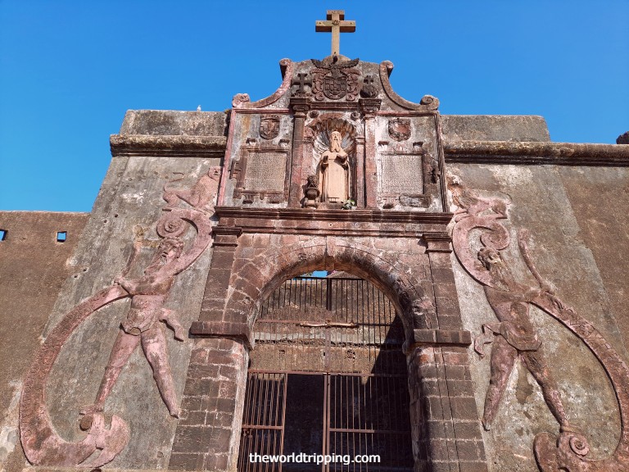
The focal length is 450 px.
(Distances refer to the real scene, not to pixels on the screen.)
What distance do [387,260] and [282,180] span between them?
7.34 feet

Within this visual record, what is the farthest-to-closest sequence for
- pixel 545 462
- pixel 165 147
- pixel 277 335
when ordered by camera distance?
1. pixel 277 335
2. pixel 165 147
3. pixel 545 462

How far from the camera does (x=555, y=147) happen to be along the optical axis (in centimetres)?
805

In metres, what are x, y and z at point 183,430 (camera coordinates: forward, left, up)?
(5.69, 1.65, -2.44)

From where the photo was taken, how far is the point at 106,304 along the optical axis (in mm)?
6699

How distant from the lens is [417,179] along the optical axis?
24.8 ft

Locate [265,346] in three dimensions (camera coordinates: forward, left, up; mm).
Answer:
(11492, 1236, -2793)

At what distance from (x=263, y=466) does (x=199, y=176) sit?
252 inches

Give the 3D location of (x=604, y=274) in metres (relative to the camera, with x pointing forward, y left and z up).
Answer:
(7.02, -4.49, -0.60)

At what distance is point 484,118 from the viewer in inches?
342

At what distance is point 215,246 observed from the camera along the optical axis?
705 cm

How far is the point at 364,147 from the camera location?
785 cm

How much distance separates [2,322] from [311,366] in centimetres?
709

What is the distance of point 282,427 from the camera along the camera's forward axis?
734cm

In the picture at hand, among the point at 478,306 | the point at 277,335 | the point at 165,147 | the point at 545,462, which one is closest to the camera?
the point at 545,462

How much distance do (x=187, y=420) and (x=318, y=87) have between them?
19.6ft

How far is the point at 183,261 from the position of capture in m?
6.98

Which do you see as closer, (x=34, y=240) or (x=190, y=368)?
(x=190, y=368)

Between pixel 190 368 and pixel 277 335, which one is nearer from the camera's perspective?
pixel 190 368

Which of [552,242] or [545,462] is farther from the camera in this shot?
[552,242]

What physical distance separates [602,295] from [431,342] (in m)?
2.86

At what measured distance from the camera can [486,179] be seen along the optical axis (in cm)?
788

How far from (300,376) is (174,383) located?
6.73 metres
